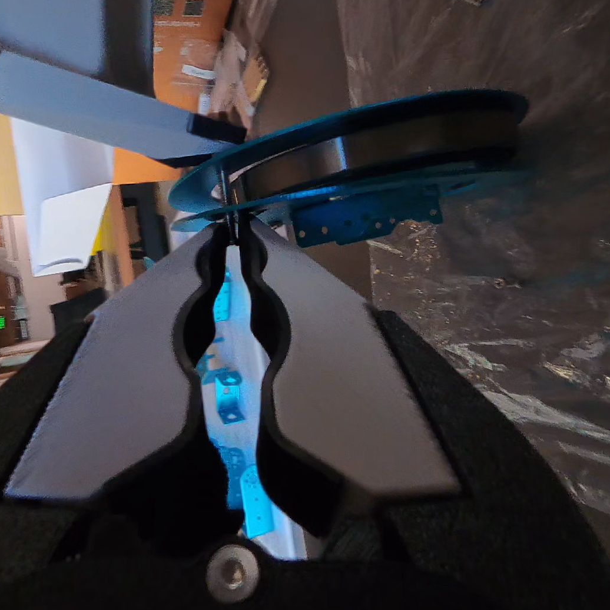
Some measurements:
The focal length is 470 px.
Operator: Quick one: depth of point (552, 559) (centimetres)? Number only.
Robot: 6.4
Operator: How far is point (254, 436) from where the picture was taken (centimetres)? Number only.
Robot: 46.6
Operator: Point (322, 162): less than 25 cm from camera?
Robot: Yes.
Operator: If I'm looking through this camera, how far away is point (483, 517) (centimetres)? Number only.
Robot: 6.7
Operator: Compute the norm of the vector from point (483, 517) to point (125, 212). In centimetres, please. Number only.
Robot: 140.8
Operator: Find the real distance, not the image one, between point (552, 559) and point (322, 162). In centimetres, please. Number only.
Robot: 8.7
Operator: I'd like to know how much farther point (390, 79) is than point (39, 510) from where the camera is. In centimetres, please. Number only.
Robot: 16.2
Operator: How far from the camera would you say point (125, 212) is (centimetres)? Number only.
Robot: 132.2
